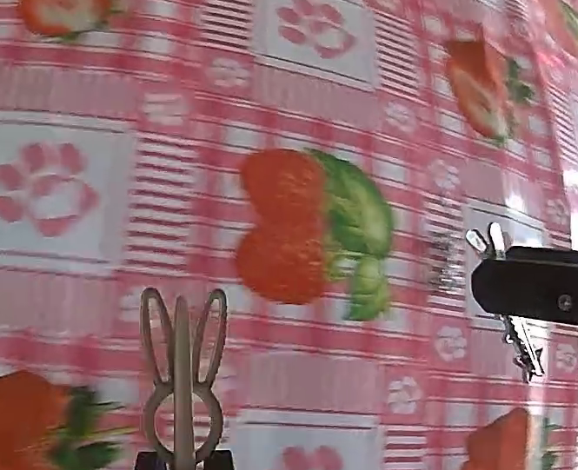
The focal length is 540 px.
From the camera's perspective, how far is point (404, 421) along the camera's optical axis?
0.821ft

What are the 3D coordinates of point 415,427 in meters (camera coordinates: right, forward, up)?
(0.066, 0.252, -0.093)

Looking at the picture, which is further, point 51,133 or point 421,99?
point 421,99

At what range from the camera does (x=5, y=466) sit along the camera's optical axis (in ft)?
0.584

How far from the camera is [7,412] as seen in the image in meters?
0.185

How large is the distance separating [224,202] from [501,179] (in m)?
0.181

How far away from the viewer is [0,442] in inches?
7.08

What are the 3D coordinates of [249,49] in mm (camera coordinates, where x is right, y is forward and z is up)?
(-18, 277, 100)

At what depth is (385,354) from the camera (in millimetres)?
255

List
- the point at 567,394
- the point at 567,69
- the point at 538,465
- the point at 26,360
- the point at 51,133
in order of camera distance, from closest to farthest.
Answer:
the point at 26,360 < the point at 51,133 < the point at 538,465 < the point at 567,394 < the point at 567,69

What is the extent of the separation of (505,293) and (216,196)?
5.23 inches

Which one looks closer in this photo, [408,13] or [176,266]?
[176,266]

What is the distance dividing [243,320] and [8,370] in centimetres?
10.3

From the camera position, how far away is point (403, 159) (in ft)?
0.962

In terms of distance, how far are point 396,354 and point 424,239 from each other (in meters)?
0.065

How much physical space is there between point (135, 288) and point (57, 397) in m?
0.056

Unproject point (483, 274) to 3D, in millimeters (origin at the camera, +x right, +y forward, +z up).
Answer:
(71, 185, -12)

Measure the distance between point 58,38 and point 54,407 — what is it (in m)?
0.178

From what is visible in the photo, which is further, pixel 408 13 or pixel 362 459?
pixel 408 13

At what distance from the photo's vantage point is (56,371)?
0.646 feet

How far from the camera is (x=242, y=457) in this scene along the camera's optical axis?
216 millimetres

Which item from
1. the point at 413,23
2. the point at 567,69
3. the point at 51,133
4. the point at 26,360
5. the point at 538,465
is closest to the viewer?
the point at 26,360

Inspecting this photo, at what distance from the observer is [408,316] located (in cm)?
26.6
